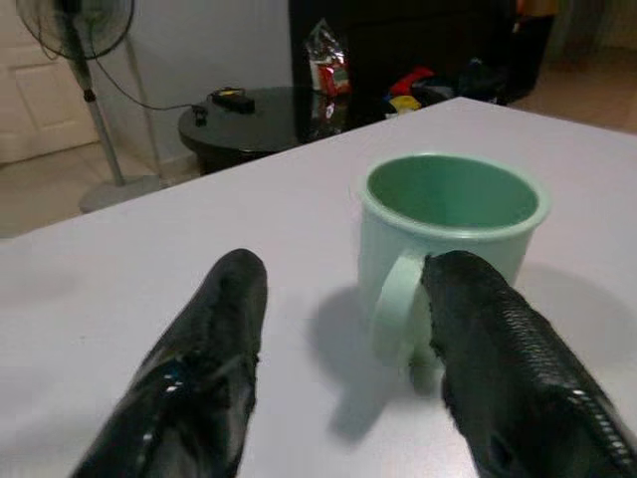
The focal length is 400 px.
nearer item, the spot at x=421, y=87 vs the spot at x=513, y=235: The spot at x=513, y=235.
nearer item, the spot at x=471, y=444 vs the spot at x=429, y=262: The spot at x=471, y=444.
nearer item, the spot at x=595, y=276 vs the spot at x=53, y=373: The spot at x=53, y=373.
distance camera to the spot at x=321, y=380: 20.0 cm.
